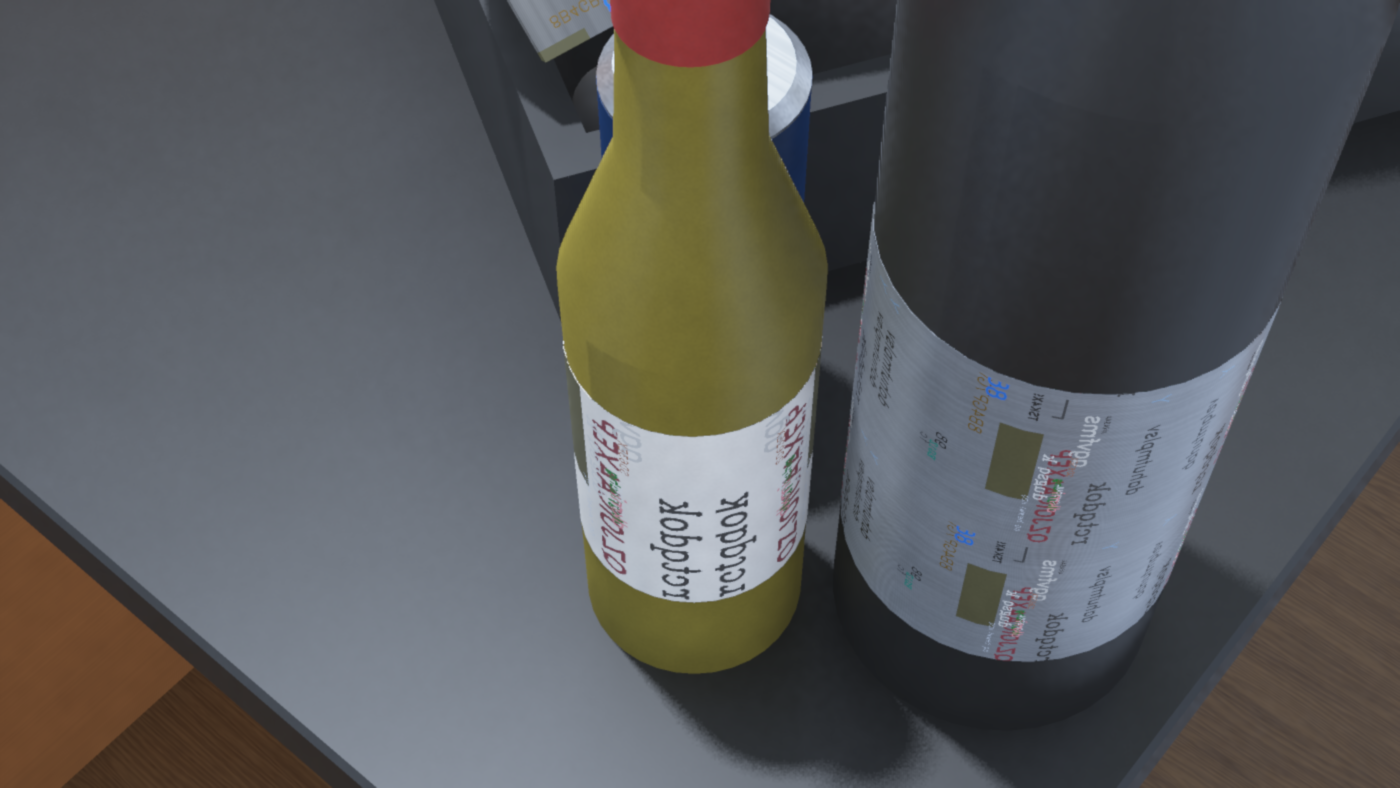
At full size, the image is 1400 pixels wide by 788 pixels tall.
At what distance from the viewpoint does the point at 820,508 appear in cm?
54.1

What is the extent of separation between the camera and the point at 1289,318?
0.581m

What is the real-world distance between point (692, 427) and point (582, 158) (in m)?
0.131

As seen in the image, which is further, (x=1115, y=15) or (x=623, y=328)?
(x=623, y=328)

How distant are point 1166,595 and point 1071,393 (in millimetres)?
170

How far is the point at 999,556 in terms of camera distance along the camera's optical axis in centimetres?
42.9

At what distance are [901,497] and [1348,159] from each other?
0.268m

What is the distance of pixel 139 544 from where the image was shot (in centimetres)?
53.4

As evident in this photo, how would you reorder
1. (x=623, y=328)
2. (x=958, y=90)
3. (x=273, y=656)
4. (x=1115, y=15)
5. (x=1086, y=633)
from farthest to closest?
(x=273, y=656) → (x=1086, y=633) → (x=623, y=328) → (x=958, y=90) → (x=1115, y=15)

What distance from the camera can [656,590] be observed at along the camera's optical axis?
476mm

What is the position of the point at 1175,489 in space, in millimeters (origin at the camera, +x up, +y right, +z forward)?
(-21, 106, 417)

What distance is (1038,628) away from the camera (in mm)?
454

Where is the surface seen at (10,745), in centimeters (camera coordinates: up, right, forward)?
(-26.0, -51.0, 138.8)

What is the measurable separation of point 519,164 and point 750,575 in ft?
0.542

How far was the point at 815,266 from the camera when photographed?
406 mm

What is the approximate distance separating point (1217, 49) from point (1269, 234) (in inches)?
2.03

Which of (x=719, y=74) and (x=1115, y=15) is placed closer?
(x=1115, y=15)

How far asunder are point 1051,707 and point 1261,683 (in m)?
1.105

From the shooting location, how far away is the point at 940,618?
1.515ft

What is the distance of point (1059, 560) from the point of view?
0.427 metres

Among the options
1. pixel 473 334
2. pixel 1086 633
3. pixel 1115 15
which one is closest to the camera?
pixel 1115 15

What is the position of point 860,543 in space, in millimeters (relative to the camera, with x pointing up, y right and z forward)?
(-38, 41, 474)

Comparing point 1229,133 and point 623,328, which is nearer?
point 1229,133
